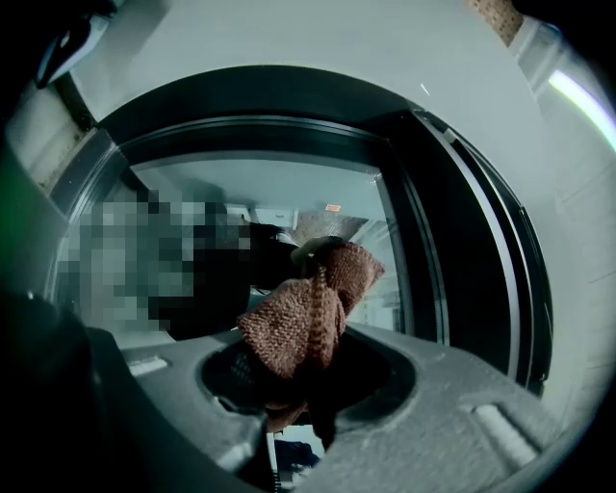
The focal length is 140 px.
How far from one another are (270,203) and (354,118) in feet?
1.371

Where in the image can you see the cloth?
(306, 317)

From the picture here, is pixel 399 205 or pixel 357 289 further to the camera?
pixel 399 205

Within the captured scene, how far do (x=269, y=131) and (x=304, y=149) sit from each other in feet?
0.310

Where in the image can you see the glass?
(288, 197)

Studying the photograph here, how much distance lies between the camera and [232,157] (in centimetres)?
32.6

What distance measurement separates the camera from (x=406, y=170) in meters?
0.233

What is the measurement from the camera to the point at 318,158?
1.128ft

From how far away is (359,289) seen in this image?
0.249ft

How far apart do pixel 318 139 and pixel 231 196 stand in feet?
1.276

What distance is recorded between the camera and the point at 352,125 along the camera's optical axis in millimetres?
256

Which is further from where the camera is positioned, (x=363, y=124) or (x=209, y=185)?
(x=209, y=185)

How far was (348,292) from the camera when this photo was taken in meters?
0.075

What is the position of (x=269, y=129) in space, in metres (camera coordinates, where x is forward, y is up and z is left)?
(0.263, 0.256, 0.087)

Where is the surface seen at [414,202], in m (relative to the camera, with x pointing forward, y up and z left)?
(0.218, 0.077, -0.183)

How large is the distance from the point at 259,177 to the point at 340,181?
0.251 meters

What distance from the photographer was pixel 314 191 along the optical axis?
1.573ft

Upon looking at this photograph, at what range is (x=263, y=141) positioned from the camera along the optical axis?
0.953 feet

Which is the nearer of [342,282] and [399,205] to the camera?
[342,282]
